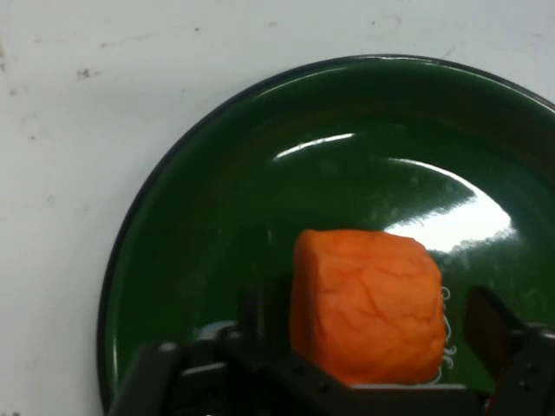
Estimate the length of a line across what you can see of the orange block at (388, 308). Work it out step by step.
Actual span ≈ 5.8 cm
Opposite edges: (290, 308), (443, 308)
Span in pixels = 443 − 290 = 153 px
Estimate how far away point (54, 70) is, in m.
0.252
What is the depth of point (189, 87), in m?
0.249
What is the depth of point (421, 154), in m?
0.240
